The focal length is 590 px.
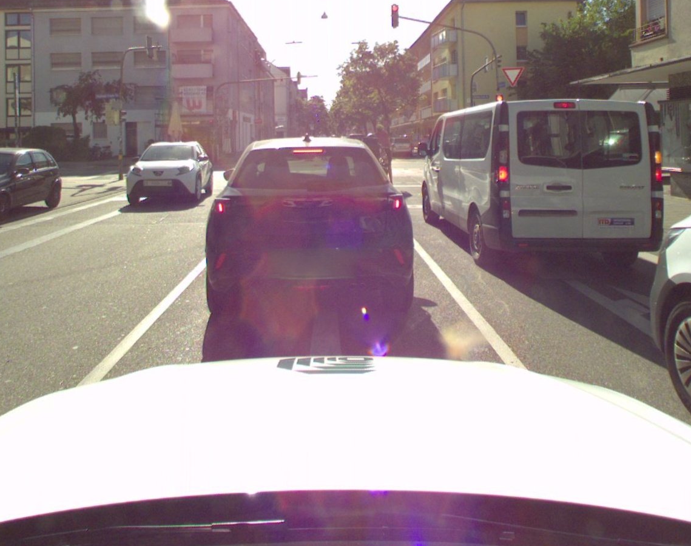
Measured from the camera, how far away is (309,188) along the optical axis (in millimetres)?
4820

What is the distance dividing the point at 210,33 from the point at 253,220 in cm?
4292

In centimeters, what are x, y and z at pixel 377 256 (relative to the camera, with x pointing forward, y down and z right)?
(486, -15, 24)

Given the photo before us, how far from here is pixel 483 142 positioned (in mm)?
6793

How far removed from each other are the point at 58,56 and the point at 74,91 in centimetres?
1019

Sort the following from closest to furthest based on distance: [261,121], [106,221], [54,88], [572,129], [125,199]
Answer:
1. [572,129]
2. [106,221]
3. [125,199]
4. [54,88]
5. [261,121]

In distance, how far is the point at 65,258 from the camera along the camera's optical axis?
7.84 metres

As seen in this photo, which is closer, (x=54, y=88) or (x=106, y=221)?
(x=106, y=221)

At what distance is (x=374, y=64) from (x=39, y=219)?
46755mm

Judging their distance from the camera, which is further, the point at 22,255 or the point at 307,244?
the point at 22,255

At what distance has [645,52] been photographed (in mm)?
14527

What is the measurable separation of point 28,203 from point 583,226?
1155 centimetres

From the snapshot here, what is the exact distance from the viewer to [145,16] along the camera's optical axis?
4342 centimetres

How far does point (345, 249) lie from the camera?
16.2 ft

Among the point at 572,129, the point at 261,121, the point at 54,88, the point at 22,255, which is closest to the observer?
the point at 572,129

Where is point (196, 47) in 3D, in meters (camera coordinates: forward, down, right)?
(43.97, -17.51, -12.05)

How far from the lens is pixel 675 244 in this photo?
11.8 ft

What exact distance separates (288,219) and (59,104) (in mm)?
37712

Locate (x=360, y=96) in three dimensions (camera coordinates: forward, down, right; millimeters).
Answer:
(56692, -17243, 1403)

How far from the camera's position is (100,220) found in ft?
37.5

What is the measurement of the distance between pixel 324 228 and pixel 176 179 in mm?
10494

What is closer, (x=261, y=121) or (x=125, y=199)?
(x=125, y=199)

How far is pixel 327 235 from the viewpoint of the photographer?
480 cm
